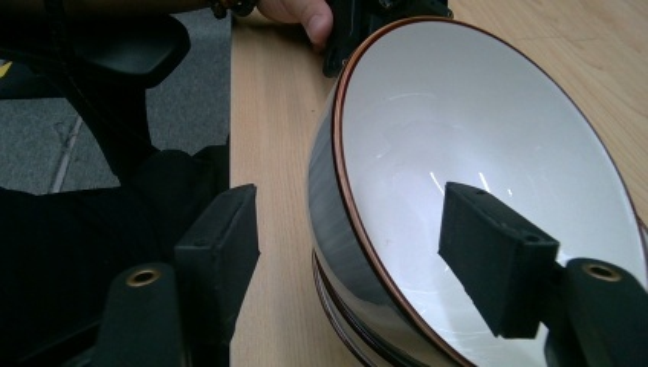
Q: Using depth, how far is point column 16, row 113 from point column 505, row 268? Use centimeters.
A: 138.6 centimetres.
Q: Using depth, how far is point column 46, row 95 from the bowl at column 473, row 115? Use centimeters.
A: 134.5 centimetres.
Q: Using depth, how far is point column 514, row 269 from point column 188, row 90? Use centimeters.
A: 124.9 centimetres.
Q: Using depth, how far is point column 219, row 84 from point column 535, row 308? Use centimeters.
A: 124.0 centimetres.
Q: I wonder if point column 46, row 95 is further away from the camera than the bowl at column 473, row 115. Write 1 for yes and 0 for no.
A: 1
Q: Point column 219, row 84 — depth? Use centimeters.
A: 117.5 centimetres.
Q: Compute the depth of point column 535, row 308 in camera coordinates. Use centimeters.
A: 6.8 centimetres.
